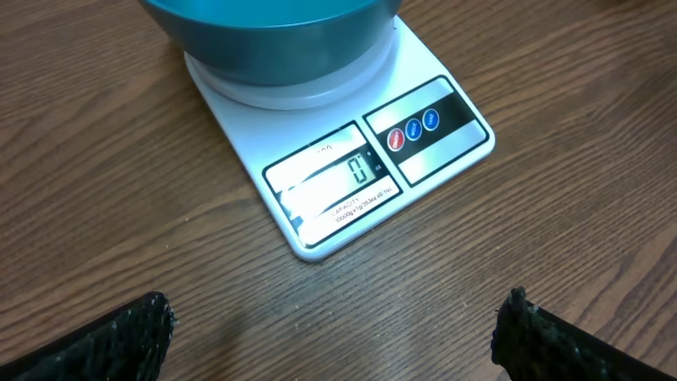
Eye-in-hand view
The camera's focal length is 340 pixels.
depth to the surface at (99, 76): 25.1 cm
depth to the surface at (151, 164): 22.7 cm
depth to the surface at (354, 166): 21.0 cm
